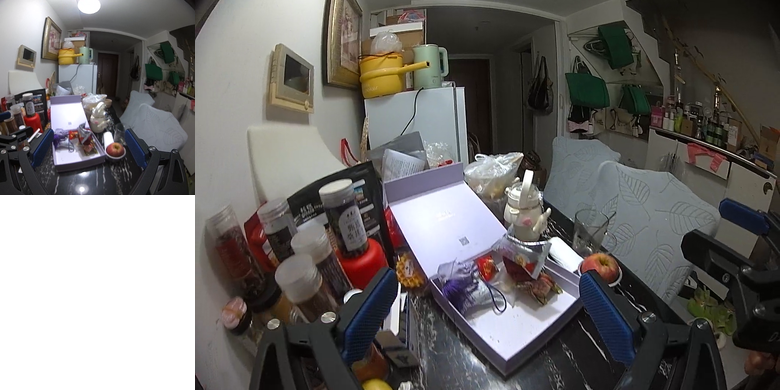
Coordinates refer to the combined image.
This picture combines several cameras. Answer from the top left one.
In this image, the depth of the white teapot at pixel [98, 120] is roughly 20.9 inches.
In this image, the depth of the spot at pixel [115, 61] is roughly 149.0 inches.
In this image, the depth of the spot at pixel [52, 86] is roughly 30.0 inches.
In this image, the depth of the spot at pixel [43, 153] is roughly 2.9 inches.
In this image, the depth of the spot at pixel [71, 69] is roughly 44.0 inches.
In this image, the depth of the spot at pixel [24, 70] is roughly 20.8 inches.
